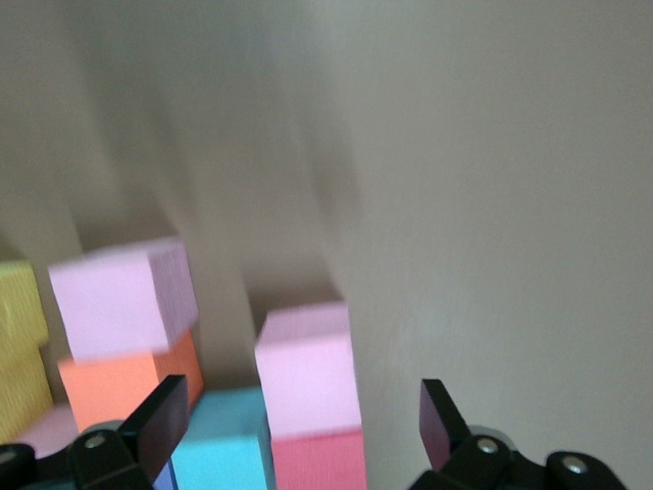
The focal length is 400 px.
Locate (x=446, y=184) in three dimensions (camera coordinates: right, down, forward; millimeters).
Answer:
(82, -46, 279)

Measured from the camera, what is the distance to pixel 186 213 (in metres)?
0.285

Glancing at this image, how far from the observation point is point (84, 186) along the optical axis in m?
0.282

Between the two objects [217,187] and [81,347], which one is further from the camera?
[217,187]

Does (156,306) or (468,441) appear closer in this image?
(468,441)

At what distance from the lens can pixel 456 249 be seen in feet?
0.943

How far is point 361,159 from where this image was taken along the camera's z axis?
27.6 centimetres

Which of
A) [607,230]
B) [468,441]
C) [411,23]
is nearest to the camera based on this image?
[468,441]

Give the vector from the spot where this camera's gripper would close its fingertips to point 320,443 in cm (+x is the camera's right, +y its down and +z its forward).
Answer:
(0.5, 5.4, 7.2)

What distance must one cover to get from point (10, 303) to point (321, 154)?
240 millimetres

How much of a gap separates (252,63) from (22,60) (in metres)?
0.155

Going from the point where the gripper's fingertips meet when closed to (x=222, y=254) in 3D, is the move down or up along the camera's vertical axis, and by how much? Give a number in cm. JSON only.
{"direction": "up", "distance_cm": 5.8}

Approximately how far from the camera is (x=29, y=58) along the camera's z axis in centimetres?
26.6

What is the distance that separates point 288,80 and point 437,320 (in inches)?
7.97

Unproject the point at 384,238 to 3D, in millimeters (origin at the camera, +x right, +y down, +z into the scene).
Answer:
(39, -8, 286)

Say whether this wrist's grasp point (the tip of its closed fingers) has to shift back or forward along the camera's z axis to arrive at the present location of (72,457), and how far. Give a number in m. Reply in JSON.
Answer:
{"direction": "back", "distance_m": 0.067}

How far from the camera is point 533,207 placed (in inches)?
11.06

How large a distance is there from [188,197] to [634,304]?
0.339 metres

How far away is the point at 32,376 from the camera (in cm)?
29.7

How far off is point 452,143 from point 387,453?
0.247 m

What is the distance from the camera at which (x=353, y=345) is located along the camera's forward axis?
30.2 cm

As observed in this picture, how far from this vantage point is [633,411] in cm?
30.9

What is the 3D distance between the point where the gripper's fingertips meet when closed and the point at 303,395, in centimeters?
7.0

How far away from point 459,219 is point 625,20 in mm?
165

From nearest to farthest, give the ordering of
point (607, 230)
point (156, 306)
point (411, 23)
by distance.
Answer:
point (156, 306), point (411, 23), point (607, 230)

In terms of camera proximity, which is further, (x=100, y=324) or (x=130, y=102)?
(x=130, y=102)

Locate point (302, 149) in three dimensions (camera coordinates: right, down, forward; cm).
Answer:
(-1.9, -6.9, 27.5)
